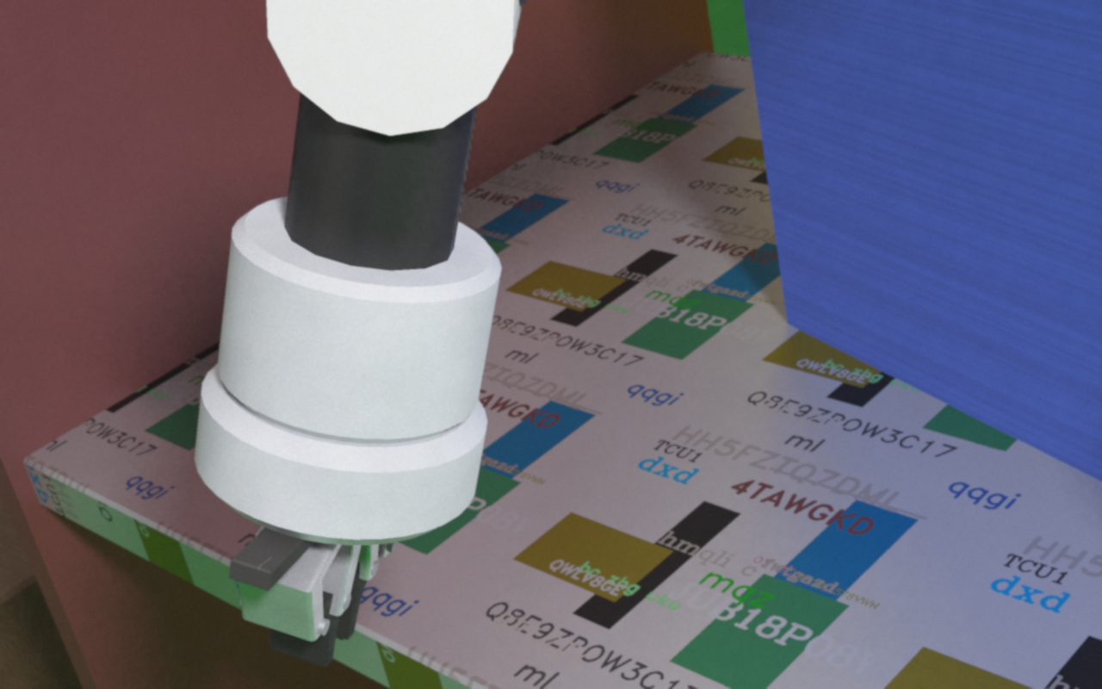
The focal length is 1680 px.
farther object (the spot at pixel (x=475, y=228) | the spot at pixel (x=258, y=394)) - the spot at pixel (x=475, y=228)
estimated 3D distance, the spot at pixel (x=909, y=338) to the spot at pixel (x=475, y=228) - 34 cm
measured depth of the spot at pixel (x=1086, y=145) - 61 cm
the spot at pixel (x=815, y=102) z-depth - 74 cm
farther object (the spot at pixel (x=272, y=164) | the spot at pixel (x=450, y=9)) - the spot at pixel (x=272, y=164)
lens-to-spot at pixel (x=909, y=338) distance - 76 cm
